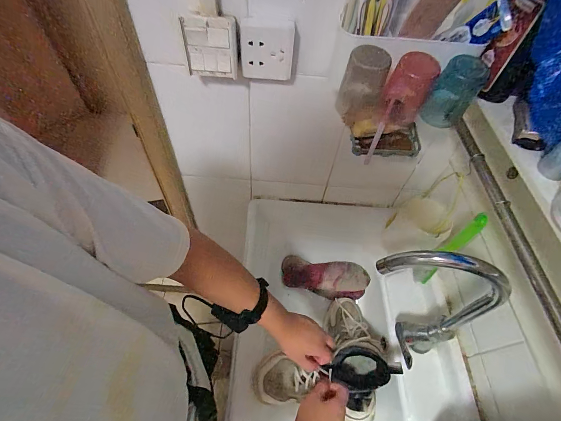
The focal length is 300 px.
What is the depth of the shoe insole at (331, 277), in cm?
81.3
